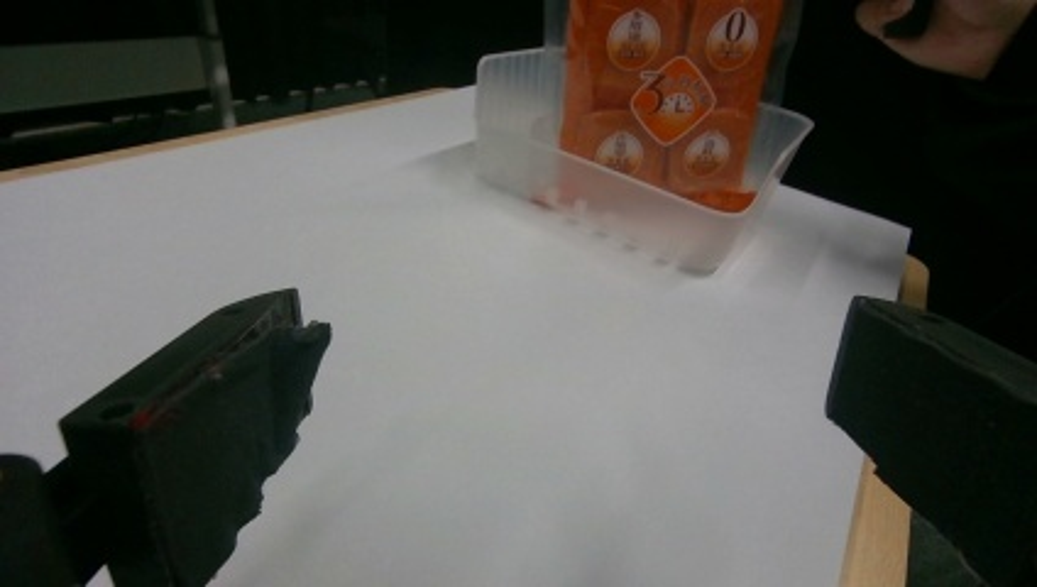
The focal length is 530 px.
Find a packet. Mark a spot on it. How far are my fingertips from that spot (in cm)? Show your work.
Where the fingertips would meet: at (566, 303), depth ≈ 11.2 cm
Packet: at (668, 57), depth ≈ 36.1 cm
Forward = object depth − fingertip depth = 36.1 − 11.2 = 24.9 cm
Right of the fingertips ≈ 9.3 cm
Down from the fingertips ≈ -16.4 cm
Total distance = √(forward² + right² + down²) = √(24.9² + 9.3² + (-16.4)²) = 31.2 cm
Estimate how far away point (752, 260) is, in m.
0.40
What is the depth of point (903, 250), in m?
0.45
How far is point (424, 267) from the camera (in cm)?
33.3
